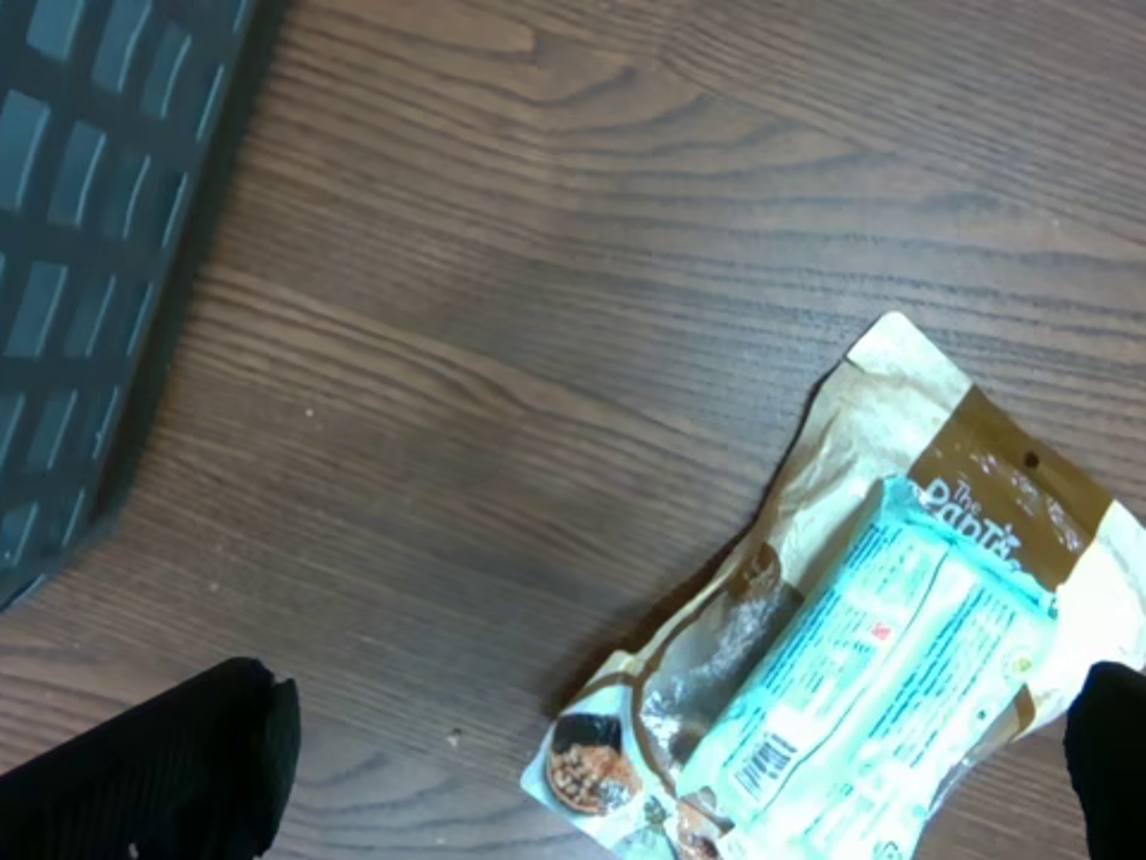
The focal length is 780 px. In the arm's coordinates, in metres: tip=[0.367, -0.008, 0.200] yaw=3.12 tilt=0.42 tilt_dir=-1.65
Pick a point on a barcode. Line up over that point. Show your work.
Barcode: pixel (765, 768)
Where the gripper would land: (637, 499)
Gap right in the image ≈ 0.043 m
Gap up in the image ≈ -0.082 m
Image right, in the arm's axes = (cos(yaw), sin(yaw)) = (cos(3.12), sin(3.12)) = (-1.000, 0.022)
Image up, in the arm's axes = (-sin(yaw), cos(yaw)) = (-0.022, -1.000)
Move = gap right * image right + gap up * image up = 0.043 * (-1.000, 0.022) + (-0.082) * (-0.022, -1.000) = (-0.041, 0.083) m
Target = tip + move = (0.367, -0.008) + (-0.041, 0.083) = (0.326, 0.075) m
Distance to move = sqrt((-0.041)^2 + 0.083^2) = 0.093 m
Already lined up (within 0.02 m)? 0.093 >= 0.02, so no
